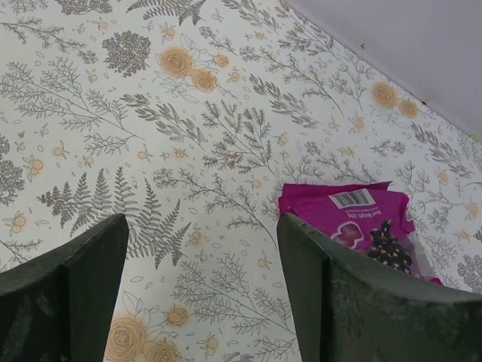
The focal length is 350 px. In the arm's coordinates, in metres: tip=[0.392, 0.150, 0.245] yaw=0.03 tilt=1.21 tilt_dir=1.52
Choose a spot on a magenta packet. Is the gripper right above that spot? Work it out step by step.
Magenta packet: pixel (354, 220)
Spot straight below the gripper: (155, 269)
Offset right in the image ≈ 0.189 m
Offset up in the image ≈ 0.043 m
Image right, in the arm's axes = (cos(yaw), sin(yaw)) = (cos(0.03), sin(0.03)) = (1.000, 0.030)
Image up, in the arm's axes = (-sin(yaw), cos(yaw)) = (-0.030, 1.000)
Move = offset right × image right + offset up × image up = 0.189 × (1.000, 0.030) + 0.043 × (-0.030, 1.000) = (0.188, 0.049) m
Target = tip + move = (0.392, 0.150) + (0.188, 0.049) = (0.580, 0.199) m
Length of the move = √(0.188² + 0.049²) = 0.194 m
Lined up (within 0.02 m)? 0.194 ≥ 0.02, so no
